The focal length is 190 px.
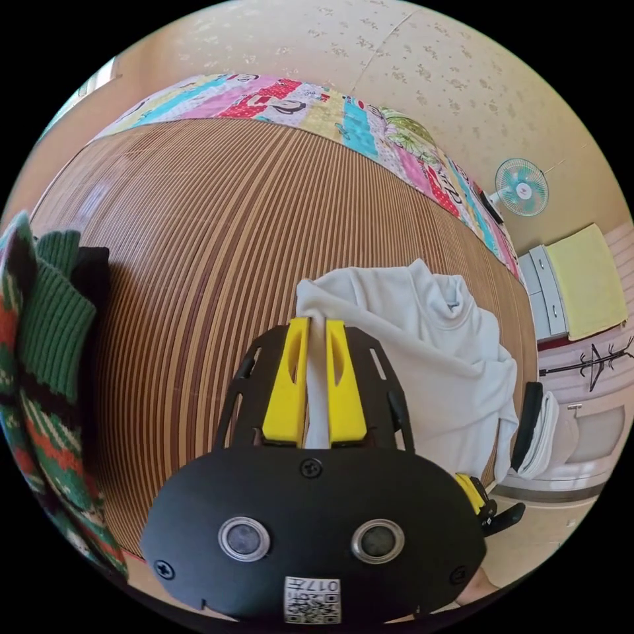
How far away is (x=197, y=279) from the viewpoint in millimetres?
181

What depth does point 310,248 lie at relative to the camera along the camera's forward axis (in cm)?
24.0

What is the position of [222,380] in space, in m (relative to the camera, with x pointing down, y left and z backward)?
(0.059, 0.098, -0.171)

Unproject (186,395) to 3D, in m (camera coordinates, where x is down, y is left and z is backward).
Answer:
(0.074, 0.135, -0.154)

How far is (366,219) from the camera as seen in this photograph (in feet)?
0.98

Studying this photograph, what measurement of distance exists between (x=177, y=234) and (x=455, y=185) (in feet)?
3.57

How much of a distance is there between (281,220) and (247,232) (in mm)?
51

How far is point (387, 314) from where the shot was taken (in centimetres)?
24.8

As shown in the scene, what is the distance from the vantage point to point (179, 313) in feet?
0.55

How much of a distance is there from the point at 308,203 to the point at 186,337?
25.4 cm

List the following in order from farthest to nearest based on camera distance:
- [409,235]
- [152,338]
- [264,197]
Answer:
1. [409,235]
2. [264,197]
3. [152,338]

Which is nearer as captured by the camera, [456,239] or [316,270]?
[316,270]

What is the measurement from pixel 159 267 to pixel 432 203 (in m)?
0.67

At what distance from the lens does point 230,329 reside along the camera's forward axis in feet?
0.61

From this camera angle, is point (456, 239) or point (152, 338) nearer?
point (152, 338)

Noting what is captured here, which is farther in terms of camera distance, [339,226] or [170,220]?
[339,226]

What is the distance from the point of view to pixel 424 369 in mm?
257

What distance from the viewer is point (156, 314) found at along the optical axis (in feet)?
0.52

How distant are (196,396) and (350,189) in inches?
16.13

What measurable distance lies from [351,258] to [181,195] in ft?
0.90

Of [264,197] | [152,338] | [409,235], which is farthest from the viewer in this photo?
[409,235]

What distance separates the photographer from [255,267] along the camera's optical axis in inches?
8.19

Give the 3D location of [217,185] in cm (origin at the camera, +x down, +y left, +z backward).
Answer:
(-20.8, 15.3, -21.1)
